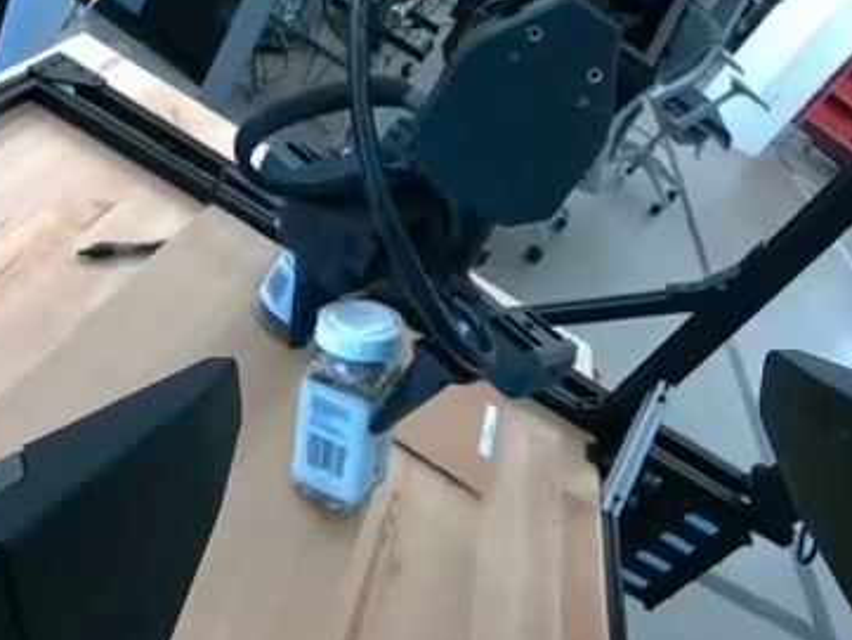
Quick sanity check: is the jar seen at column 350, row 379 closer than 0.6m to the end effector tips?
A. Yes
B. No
A. Yes
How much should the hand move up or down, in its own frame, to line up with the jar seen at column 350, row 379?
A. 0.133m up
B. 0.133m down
B. 0.133m down
